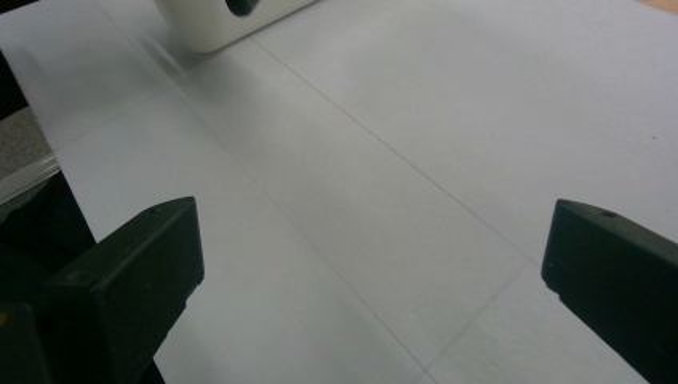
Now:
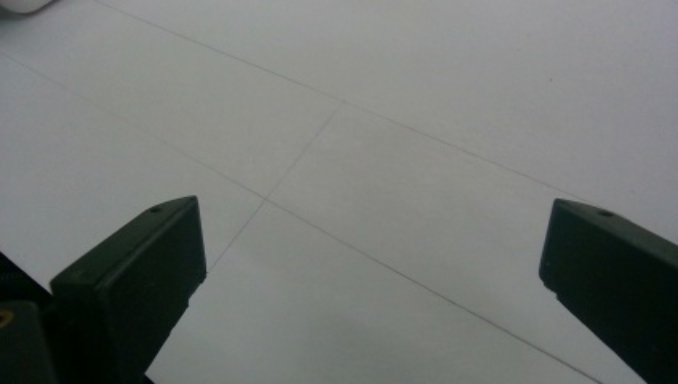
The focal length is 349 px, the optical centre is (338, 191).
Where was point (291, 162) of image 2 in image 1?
[459, 325]
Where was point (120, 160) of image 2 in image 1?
[268, 257]
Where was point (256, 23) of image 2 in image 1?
[432, 119]
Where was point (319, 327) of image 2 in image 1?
out of view
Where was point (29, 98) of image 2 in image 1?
[191, 151]
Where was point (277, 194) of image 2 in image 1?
[438, 365]
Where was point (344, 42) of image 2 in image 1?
[534, 172]
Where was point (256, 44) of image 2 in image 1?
[430, 146]
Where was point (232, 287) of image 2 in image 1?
out of view
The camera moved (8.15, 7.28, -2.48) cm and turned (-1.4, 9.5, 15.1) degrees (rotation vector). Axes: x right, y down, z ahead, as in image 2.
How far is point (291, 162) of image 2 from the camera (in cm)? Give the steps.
Same point in image 1: (459, 325)
Lens distortion: small
Corrected for the turn = (459, 325) rotated by (1.4, -9.5, -15.1) degrees = (425, 282)
Disparity in x = 425 − 291 = 134 px
Pixels from centre = 425 − 338 = 87 px
Depth = (focal length × move right − pixels from centre × move ahead) ÷ disparity = (349 × 8.15 − 87 × (-2.48)) ÷ 134 = (2844.35 − (-215.76)) ÷ 134 = 3060.11 ÷ 134 = 22.8 cm
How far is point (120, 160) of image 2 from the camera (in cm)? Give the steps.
Same point in image 1: (268, 257)
Lens distortion: small
Corrected for the turn = (268, 257) rotated by (1.4, -9.5, -15.1) degrees = (226, 275)
Disparity in y = 275 − 160 = 115 px
Pixels from centre = 275 − 191 = 84 px
Depth = (focal length × move down − pixels from centre × move ahead) ÷ disparity = (349 × 7.28 − 84 × (-2.48)) ÷ 115 = (2540.72 − (-208.32)) ÷ 115 = 2749.04 ÷ 115 = 23.9 cm
